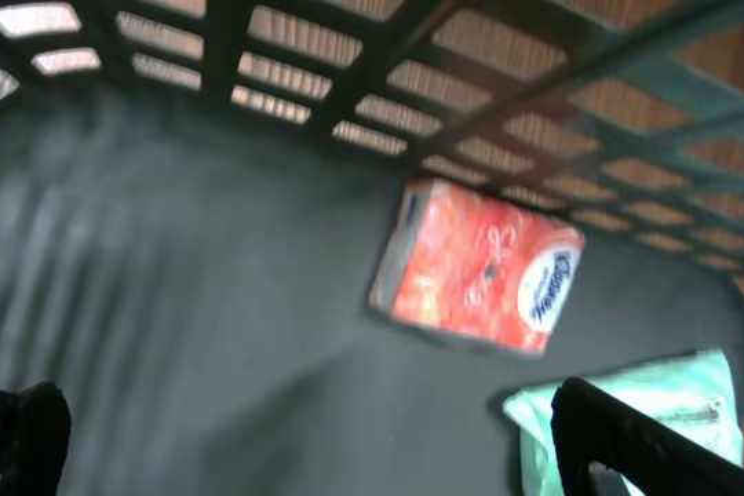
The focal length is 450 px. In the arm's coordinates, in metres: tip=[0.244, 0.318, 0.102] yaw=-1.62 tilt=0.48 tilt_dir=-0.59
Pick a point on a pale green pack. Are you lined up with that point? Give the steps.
Pale green pack: at (679, 387)
Spot straight below the gripper: (262, 322)
Offset right in the picture ≈ 0.188 m
Offset up in the picture ≈ -0.035 m
Picture right, in the arm's axes = (cos(yaw), sin(yaw)) = (cos(-1.62), sin(-1.62)) = (-0.049, -0.999)
Picture up, in the arm's axes = (-sin(yaw), cos(yaw)) = (0.999, -0.049)
Move = offset right × picture right + offset up × picture up = 0.188 × (-0.049, -0.999) + (-0.035) × (0.999, -0.049) = (-0.044, -0.186) m
New position = tip + move = (0.244, 0.318) + (-0.044, -0.186) = (0.200, 0.132) m
Distance to move = √((-0.044)² + (-0.186)²) = 0.191 m
Lined up (within 0.02 m)? 0.191 ≥ 0.02, so no
